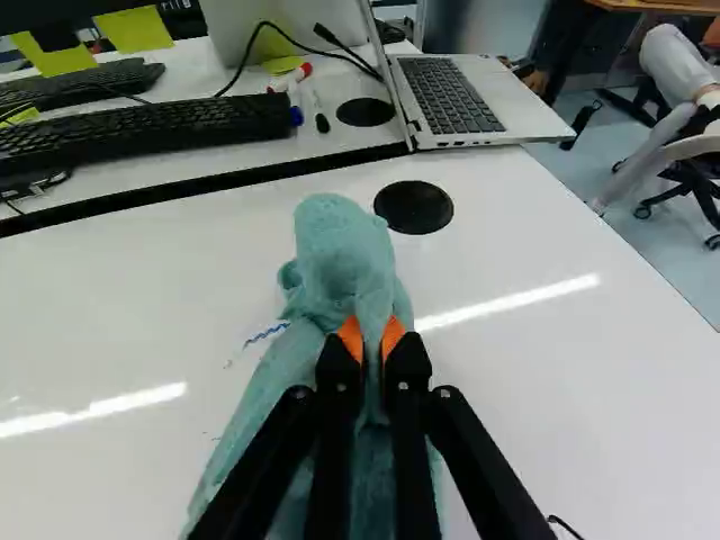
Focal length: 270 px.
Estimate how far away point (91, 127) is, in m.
0.343
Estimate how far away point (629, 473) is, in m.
0.162
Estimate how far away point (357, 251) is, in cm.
15.4
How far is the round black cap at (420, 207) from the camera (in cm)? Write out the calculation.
True size ≈ 8.9 cm
Endpoints: (374, 207), (453, 207)
Size in pixels = 453 - 374 = 79 px
Distance from the camera = focal length · true size / size in pixels = 270 · 8.9 / 79 = 30.4 cm
